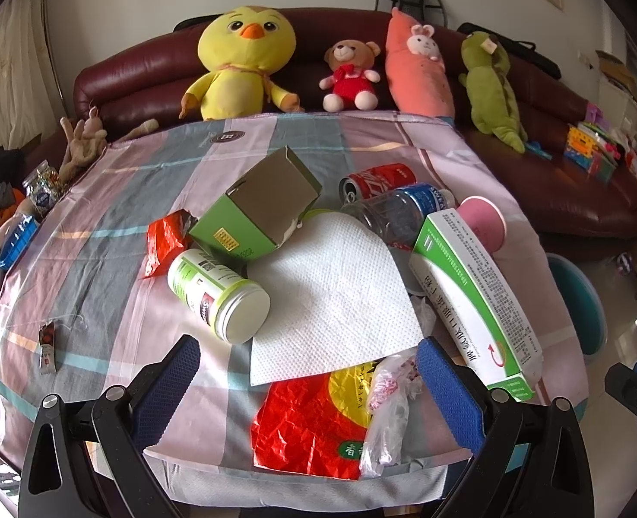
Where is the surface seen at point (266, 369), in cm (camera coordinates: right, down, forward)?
(-3.9, 8.5, 18.8)

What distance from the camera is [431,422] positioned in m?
0.165

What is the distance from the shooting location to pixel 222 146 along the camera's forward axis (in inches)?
19.70

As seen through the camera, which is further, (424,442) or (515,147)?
(515,147)

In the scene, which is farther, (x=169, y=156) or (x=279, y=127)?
(x=279, y=127)

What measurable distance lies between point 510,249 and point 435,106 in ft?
2.065

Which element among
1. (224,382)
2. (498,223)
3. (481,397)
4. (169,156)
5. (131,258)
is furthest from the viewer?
(169,156)

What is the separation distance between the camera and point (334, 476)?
131mm

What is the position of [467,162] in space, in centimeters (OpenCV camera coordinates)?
(28.1, -18.2, 42.1)

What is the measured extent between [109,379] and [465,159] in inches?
24.83

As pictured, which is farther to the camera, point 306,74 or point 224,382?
point 306,74

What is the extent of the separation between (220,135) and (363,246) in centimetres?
51.8

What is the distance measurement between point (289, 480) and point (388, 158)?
1.591 ft

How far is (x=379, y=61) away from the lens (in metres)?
0.763

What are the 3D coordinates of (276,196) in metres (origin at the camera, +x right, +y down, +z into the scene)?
(-0.034, -0.051, 0.211)

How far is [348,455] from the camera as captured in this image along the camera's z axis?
0.140m

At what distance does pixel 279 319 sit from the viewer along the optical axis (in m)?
0.217

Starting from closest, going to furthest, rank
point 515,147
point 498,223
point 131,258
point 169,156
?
point 498,223 < point 131,258 < point 169,156 < point 515,147

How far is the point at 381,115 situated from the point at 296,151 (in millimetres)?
272

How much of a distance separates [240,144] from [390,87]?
24.33 inches

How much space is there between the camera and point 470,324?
0.174 metres

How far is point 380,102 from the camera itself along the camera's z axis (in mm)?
805

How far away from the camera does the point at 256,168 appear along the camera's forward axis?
0.206 metres
